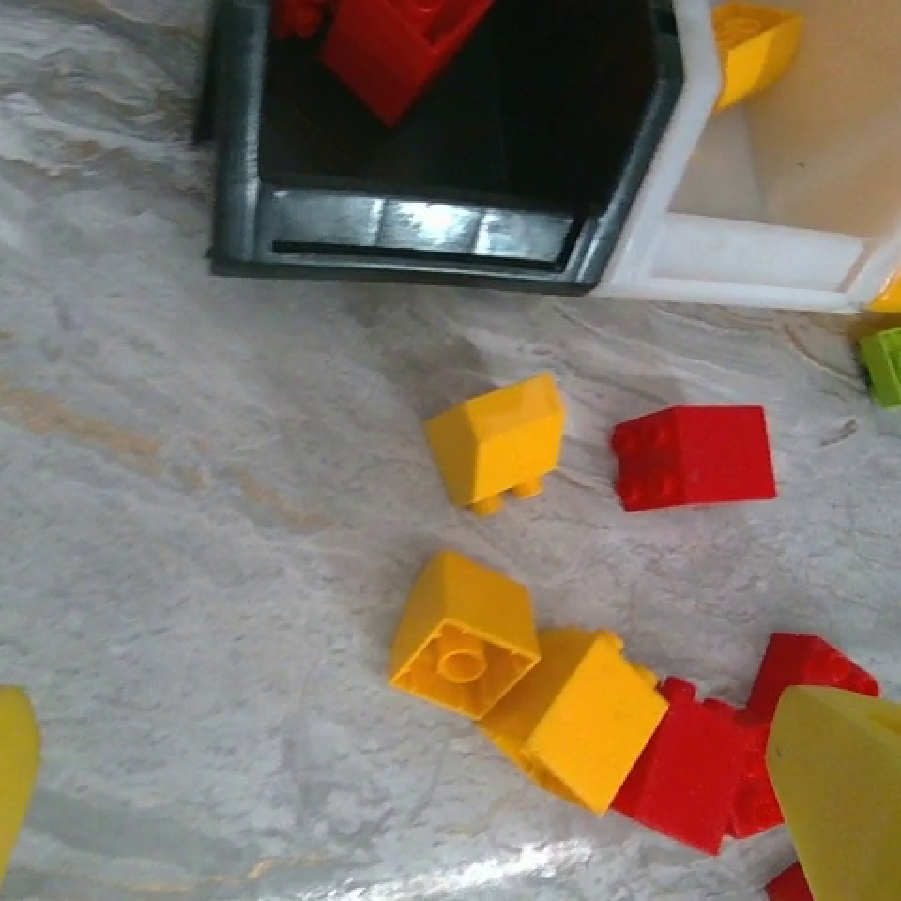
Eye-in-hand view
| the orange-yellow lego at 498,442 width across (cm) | 4.0 |
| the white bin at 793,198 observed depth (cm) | 29.3 |
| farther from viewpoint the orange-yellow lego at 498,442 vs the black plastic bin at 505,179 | black plastic bin |
